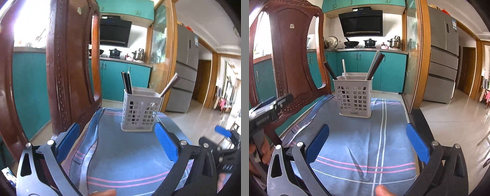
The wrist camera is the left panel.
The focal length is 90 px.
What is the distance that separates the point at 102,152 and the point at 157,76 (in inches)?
51.45

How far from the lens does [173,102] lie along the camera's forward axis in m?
1.474

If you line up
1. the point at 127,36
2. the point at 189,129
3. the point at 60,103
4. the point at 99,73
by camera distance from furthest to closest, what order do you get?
the point at 127,36
the point at 189,129
the point at 99,73
the point at 60,103

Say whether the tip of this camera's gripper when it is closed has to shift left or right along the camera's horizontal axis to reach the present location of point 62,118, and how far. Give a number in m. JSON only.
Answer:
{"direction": "left", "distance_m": 0.101}

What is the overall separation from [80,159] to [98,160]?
0.042 meters

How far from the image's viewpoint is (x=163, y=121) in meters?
0.378

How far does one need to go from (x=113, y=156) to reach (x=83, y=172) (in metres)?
0.089

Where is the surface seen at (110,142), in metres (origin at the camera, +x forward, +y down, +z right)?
(0.247, 0.131, -0.017)

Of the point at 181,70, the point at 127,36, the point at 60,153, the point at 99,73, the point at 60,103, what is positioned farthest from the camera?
the point at 127,36

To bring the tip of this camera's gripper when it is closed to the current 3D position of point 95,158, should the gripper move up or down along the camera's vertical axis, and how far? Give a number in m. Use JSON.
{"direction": "down", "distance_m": 0.111}

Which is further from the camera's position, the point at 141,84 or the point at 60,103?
the point at 141,84

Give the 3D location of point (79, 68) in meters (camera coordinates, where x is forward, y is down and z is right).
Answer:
(0.226, -0.078, -0.098)

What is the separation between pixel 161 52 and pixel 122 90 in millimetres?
906

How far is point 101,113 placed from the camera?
37.2 cm

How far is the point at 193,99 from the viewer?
2984 millimetres

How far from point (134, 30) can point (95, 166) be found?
7.443 ft

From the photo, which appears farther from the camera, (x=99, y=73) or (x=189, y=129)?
(x=189, y=129)

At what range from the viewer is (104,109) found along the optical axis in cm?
41.2

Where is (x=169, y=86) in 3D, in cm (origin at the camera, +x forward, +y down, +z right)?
(27.9, -3.7, 17.9)

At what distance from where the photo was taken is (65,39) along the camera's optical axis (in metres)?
0.145

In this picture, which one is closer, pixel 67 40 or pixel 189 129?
pixel 67 40

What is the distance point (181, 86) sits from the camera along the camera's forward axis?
54.60 inches

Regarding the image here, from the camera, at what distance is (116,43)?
168.1 centimetres

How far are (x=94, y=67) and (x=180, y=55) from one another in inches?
63.25

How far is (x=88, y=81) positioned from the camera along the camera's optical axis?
0.273 meters

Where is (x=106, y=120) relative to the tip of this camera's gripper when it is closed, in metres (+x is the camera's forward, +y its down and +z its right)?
(0.216, 0.053, -0.037)

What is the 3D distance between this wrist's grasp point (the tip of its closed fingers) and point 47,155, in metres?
0.101
